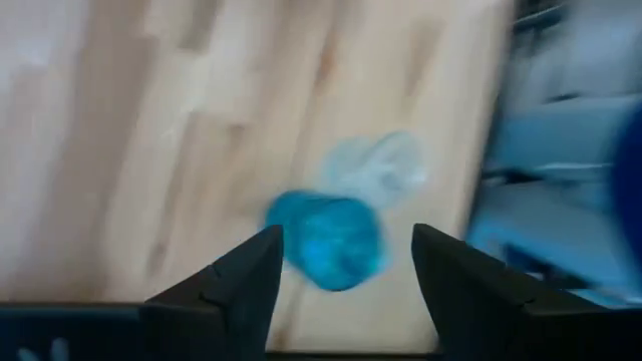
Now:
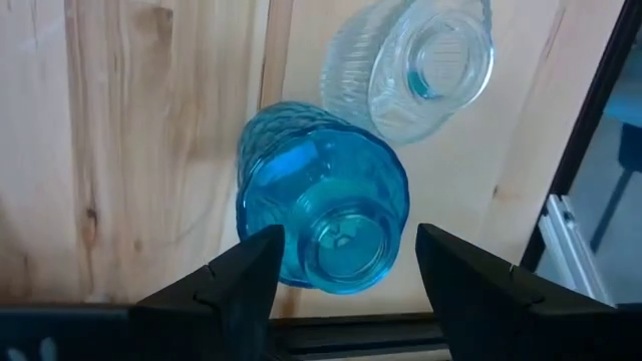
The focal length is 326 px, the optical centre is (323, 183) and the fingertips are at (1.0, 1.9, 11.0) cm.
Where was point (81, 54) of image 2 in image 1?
[189, 147]
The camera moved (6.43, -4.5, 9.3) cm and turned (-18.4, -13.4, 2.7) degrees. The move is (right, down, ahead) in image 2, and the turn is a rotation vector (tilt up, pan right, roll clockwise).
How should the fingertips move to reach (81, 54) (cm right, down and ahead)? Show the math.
Match in image 1: (189, 147)
Lens distortion: small
Corrected for the turn = (189, 147) rotated by (18.4, 13.4, -2.7) degrees = (261, 44)
Parallax in x = 261 - 81 = 180 px
Pixels from centre = 261 - 323 = -62 px
Depth = (focal length * move right - pixels from centre * move ahead) / parallax = (326 * 6.43 - (-62) * 9.3) / 180 = (2096.18 - (-576.6)) / 180 = 2672.78 / 180 = 14.8 cm
Right of the camera ≈ -11.1 cm
Down from the camera ≈ -6.0 cm
Offset = (right, down, depth) - fingertips = (-11.1, -6.0, 14.8) - (1.0, 1.9, 11.0) = (-12.1, -7.9, 3.8) cm
Between the fingers? no
